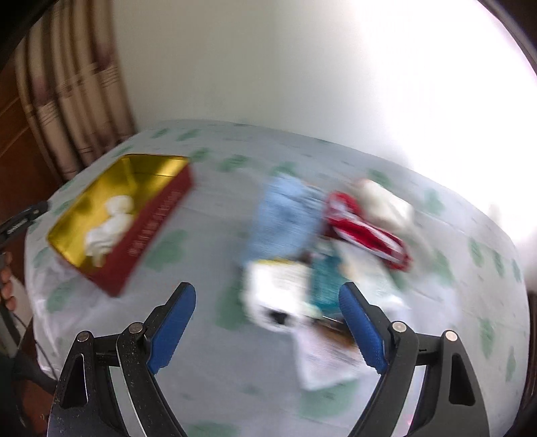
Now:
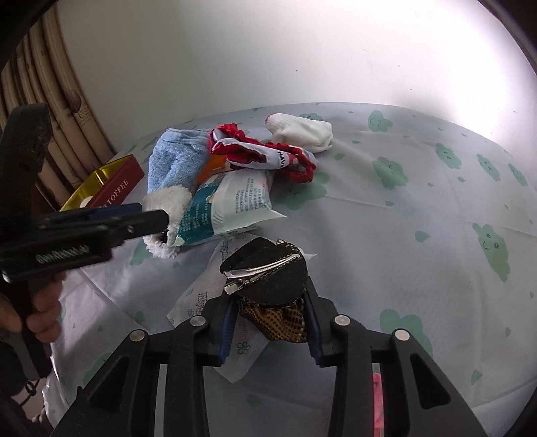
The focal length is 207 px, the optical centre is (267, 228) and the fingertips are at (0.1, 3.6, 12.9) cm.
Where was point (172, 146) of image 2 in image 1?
[296, 206]
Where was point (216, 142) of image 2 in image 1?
[341, 214]
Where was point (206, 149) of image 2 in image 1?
[323, 215]
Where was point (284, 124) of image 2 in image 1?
[380, 202]
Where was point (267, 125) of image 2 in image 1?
[363, 196]
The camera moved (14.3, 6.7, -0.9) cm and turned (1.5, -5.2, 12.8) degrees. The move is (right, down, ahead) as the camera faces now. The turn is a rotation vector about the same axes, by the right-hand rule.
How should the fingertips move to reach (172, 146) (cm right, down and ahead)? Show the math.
In image 1: (296, 206)
Lens distortion: too large to triangulate
Depth by eye: about 20.0 cm
Right of the camera: about -10.6 cm
Down from the camera: about -9.1 cm
From the fingertips = (right, down, depth) - fingertips = (-10.6, -9.1, 20.0) - (0.1, 3.6, 12.9) = (-10.7, -12.7, 7.1) cm
Between the fingers? no
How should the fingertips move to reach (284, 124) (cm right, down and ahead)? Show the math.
In image 1: (380, 202)
Lens distortion: too large to triangulate
Depth by eye: about 24.3 cm
Right of the camera: about 2.2 cm
Down from the camera: about -13.4 cm
From the fingertips = (right, down, depth) - fingertips = (2.2, -13.4, 24.3) - (0.1, 3.6, 12.9) = (2.1, -17.0, 11.4) cm
Between the fingers? no
